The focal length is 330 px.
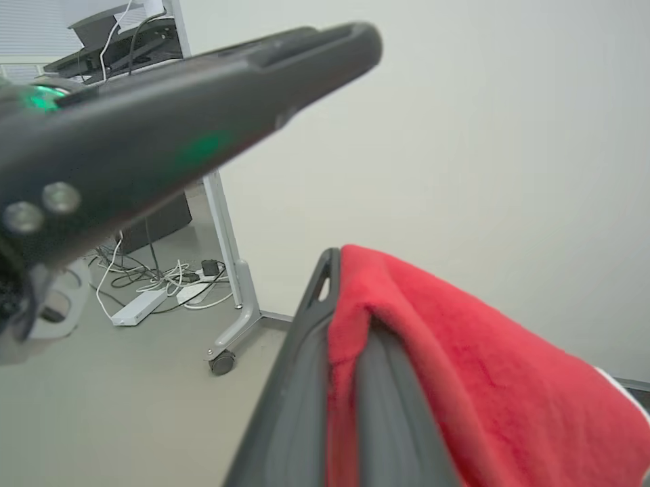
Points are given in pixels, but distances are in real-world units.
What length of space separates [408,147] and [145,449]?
0.816 metres

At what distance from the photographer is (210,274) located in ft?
4.564

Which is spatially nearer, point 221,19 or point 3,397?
point 221,19

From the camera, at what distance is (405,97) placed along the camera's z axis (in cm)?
56.8

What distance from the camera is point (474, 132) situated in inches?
21.14

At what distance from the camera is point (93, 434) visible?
0.758 meters

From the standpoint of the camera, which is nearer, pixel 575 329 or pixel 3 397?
pixel 575 329

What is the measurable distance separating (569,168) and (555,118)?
81 millimetres

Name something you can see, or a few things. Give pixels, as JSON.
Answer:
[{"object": "red fabric", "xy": [456, 366]}]

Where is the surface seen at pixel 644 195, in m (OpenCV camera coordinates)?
(0.485, -0.073, 0.457)

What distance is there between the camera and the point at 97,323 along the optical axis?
1206 millimetres

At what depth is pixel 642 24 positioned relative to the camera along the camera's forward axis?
15.18 inches

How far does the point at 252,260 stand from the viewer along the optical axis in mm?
922

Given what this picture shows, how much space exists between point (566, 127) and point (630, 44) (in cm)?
12.6

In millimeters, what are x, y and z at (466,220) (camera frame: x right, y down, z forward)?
(263, -42, 601)

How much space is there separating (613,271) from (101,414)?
3.695 feet

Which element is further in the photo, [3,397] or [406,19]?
[3,397]

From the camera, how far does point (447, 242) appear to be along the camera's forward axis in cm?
63.5
